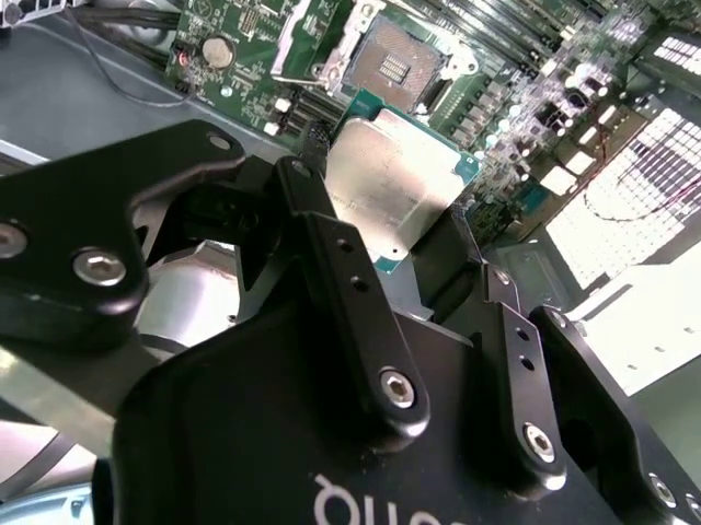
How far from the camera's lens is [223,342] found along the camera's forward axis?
0.069 meters

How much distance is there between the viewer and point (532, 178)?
358mm

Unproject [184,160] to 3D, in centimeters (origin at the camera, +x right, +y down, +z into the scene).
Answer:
(-3.5, -2.2, 9.4)

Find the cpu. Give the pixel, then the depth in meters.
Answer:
[394, 186], 0.142 meters

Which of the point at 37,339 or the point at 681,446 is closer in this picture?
the point at 37,339

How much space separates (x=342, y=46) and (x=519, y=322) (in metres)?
0.246

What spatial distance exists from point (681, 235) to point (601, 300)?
56 millimetres

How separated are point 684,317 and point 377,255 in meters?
0.505

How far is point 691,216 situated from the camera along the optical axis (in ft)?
0.752

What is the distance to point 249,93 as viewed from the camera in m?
0.320

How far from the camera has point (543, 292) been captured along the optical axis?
296 millimetres

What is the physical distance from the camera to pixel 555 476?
0.230 ft

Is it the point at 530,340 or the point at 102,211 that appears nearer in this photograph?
the point at 102,211

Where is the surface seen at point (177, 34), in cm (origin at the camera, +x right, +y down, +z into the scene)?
(-11.7, -15.6, 29.6)

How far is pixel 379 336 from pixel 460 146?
0.300 meters

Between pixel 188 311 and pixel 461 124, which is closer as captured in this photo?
pixel 461 124

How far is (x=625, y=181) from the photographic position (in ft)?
0.946

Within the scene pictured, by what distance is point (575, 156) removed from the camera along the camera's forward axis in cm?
31.9
